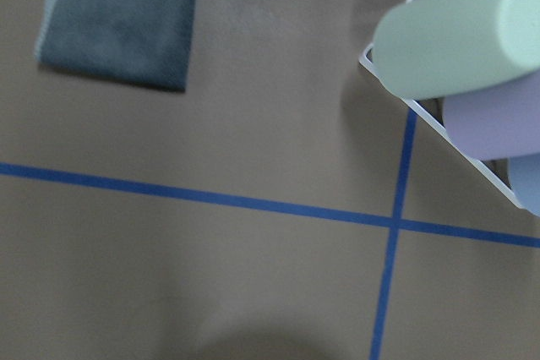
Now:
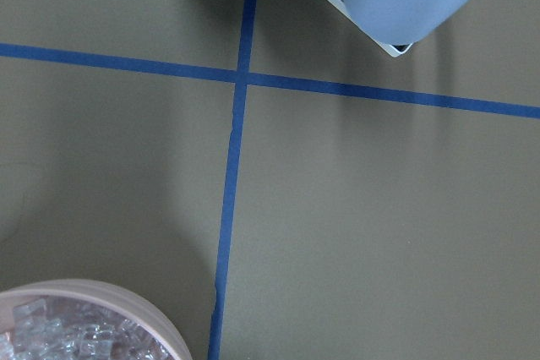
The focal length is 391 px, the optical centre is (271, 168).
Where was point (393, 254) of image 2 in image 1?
out of view
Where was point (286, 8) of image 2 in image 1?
[434, 166]
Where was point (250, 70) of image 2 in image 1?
[402, 217]
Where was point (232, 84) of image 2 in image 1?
[387, 228]
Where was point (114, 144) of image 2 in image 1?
[285, 279]
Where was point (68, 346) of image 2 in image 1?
out of view
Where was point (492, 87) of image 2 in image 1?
out of view
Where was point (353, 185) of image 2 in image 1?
[483, 317]
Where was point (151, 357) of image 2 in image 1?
out of view
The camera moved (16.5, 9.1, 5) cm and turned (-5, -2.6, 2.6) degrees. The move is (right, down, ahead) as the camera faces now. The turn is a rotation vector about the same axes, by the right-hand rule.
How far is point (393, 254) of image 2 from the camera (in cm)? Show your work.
Match in image 1: out of view, so can't triangulate
Depth ≈ 35.2 cm
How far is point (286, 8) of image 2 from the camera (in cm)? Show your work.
Match in image 1: (434, 166)
Lens distortion: small
Without the rotation = (434, 166) rotated by (5, 2.6, -2.6) degrees = (455, 123)
Disparity in x = 455 - 286 = 169 px
Pixels from centre = 455 - 271 = 184 px
Depth = (focal length × move right - pixels from centre × move ahead) / disparity = (391 × 16.5 - 184 × 5) / 169 = (6451.5 - 920) / 169 = 5531.5 / 169 = 32.7 cm
